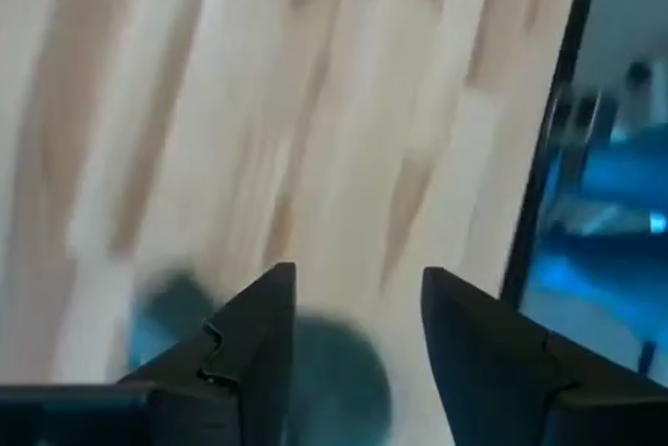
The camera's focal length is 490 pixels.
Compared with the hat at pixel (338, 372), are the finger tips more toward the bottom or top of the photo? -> top
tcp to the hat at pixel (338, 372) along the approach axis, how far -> 21.0 centimeters
